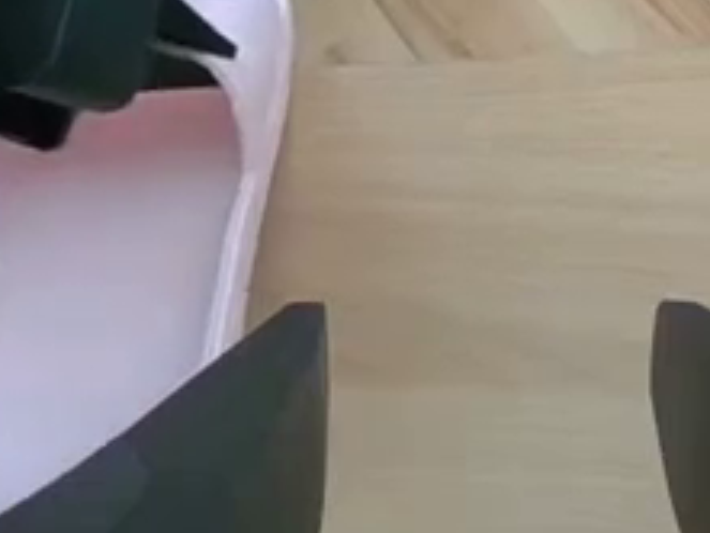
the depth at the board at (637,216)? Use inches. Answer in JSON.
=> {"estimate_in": 13.5}
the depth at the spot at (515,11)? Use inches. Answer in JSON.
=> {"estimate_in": 21.4}
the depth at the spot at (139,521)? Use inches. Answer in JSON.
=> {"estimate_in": 2.5}
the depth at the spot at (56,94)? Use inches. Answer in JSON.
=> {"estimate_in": 8.3}
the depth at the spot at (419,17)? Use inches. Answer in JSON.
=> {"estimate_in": 21.9}
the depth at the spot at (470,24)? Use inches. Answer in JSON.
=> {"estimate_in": 21.5}
